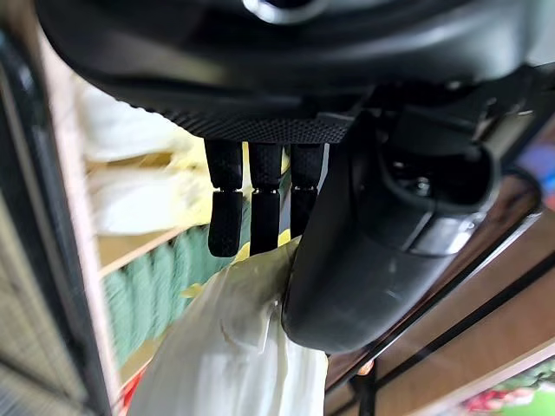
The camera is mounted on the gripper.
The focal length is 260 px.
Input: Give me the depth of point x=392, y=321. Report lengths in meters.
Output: Roughly 0.067m from the viewpoint.
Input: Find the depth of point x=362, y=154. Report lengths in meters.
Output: Depth: 0.049m.
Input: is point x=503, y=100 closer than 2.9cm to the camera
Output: No.
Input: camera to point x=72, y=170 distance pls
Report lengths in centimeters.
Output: Looks like 22.2cm.
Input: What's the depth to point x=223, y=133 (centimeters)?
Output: Approximately 7.7cm.
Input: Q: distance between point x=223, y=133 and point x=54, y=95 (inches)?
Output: They're about 7.5in apart.
